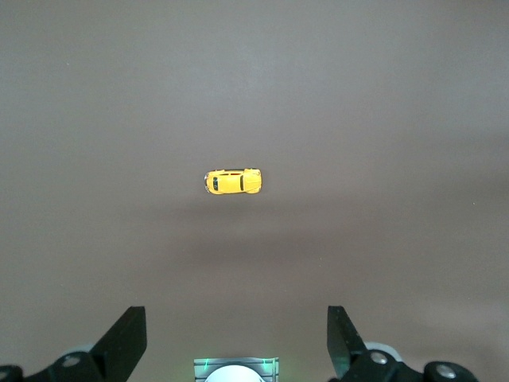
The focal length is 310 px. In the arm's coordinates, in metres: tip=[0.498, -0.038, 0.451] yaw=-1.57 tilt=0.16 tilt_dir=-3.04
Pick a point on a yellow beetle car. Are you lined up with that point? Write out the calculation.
Yellow beetle car: at (239, 181)
Going straight down, the gripper lands at: (247, 168)
Offset right in the image ≈ -0.015 m
Offset up in the image ≈ -0.019 m
Image right, in the arm's axes = (cos(yaw), sin(yaw)) = (cos(-1.57), sin(-1.57)) = (0.001, -1.000)
Image up, in the arm's axes = (-sin(yaw), cos(yaw)) = (1.000, 0.001)
Move = offset right · image right + offset up · image up = -0.015 · (0.001, -1.000) + (-0.019) · (1.000, 0.001) = (-0.019, 0.015) m
New position = tip + move = (0.498, -0.038) + (-0.019, 0.015) = (0.479, -0.023) m
Length of the move = √((-0.019)² + 0.015²) = 0.024 m
Lined up (within 0.02 m)? 0.024 ≥ 0.02, so no
